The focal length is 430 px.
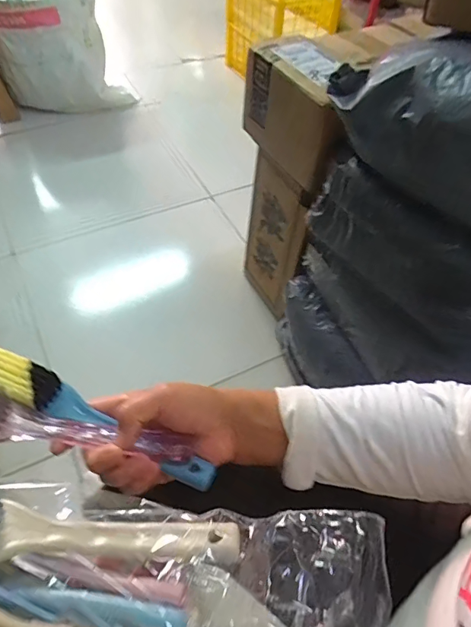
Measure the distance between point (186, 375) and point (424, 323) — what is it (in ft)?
3.617

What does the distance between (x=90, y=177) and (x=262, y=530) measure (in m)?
1.786

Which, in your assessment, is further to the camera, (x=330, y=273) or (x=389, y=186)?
(x=330, y=273)

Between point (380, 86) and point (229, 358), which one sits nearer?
point (380, 86)

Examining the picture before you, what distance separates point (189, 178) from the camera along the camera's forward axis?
1532 mm

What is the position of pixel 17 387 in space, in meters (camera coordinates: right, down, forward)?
(-0.174, 0.059, 0.342)

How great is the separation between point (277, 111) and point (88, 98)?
1167 mm

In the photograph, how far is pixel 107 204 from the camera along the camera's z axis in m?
1.852

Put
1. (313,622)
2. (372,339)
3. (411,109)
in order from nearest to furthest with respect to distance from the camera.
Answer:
(313,622) < (411,109) < (372,339)

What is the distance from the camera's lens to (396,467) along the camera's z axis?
1.178 ft

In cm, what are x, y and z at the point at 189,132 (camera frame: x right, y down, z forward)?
(-17.0, -67.2, 159.9)

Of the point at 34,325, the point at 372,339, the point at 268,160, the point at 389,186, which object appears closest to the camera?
the point at 389,186

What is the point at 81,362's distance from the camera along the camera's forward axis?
1476 millimetres

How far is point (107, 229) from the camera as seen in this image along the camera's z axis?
1.456 m

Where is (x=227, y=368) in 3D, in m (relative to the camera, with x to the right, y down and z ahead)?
(-0.031, 0.199, 1.559)

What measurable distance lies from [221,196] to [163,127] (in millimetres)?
462

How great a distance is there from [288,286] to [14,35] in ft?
4.510

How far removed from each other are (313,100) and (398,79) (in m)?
0.152

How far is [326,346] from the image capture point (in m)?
0.795

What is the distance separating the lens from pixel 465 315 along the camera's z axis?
1.696ft

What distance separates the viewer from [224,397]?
36.0 cm

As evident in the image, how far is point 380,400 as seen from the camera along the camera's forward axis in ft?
1.219

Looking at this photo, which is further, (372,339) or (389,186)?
(372,339)
